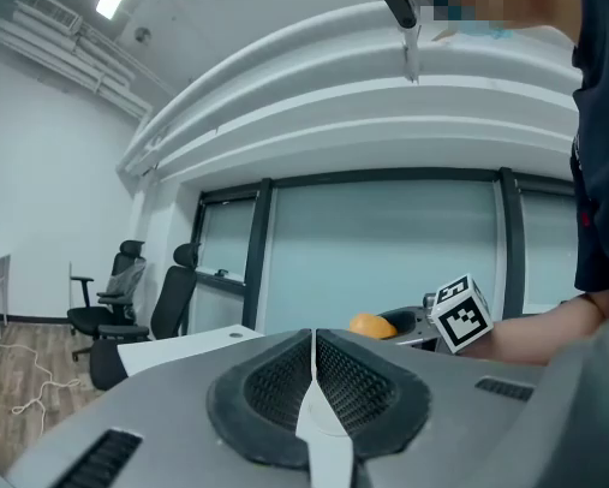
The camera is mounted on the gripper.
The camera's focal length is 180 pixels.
Pick the nearer of the food at x=371, y=325 and the spot at x=381, y=209.
Answer:
the food at x=371, y=325
Work out how far the food at x=371, y=325 is from the spot at x=374, y=182. Use centimeters.
Answer:
~109.2 centimetres
What's the camera's distance to the spot at x=303, y=277 in centimeters?
Answer:
~128.7 centimetres
Depth to the spot at x=429, y=295, please. Use centimeters.
Answer:
~25.4 centimetres
